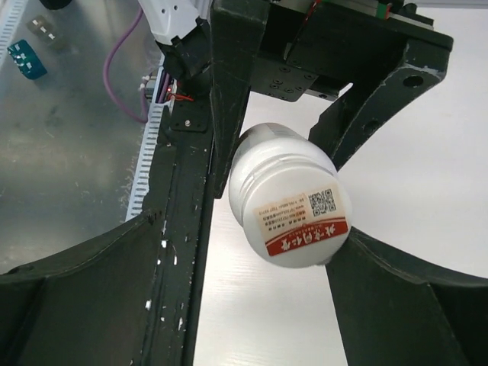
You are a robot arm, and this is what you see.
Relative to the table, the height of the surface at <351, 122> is 34.9 cm.
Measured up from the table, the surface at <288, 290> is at 0.0 cm.
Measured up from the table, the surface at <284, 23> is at 37.0 cm.
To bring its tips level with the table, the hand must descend 34.1 cm.
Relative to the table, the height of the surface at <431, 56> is 38.6 cm.
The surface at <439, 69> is 38.5 cm above the table.
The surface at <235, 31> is 39.4 cm above the table.
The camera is 48.8 cm above the table.
